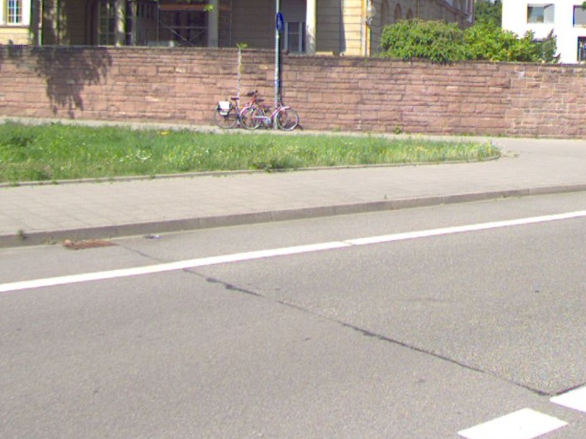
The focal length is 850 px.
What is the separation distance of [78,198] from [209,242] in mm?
2562

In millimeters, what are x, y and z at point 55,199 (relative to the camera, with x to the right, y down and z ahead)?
(-2868, -252, 10585)

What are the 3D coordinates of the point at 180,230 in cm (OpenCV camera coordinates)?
(-123, 10, 961)

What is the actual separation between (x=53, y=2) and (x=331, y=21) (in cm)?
1418

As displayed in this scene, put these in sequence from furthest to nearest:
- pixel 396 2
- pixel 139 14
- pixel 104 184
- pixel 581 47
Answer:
pixel 581 47 > pixel 396 2 > pixel 139 14 > pixel 104 184

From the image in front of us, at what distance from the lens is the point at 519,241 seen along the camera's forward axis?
8992 millimetres

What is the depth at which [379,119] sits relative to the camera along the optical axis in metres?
25.0

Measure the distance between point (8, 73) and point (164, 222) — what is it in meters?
20.0

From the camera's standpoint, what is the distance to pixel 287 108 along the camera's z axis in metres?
24.7

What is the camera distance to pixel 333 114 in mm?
25073

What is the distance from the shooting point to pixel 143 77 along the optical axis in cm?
2597

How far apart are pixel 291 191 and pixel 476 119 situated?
14.6 metres

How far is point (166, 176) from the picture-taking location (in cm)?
1281

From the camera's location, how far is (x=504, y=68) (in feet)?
81.4

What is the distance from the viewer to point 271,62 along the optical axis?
82.0 feet

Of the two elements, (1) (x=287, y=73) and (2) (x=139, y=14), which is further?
(2) (x=139, y=14)

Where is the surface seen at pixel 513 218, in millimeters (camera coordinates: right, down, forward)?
(2797, -11, 10657)

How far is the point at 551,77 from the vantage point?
2510 centimetres

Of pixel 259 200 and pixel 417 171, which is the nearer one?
pixel 259 200

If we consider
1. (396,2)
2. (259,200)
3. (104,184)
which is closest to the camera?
(259,200)

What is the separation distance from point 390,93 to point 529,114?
14.2 feet

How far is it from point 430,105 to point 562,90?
13.6 ft

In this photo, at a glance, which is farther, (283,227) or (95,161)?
(95,161)
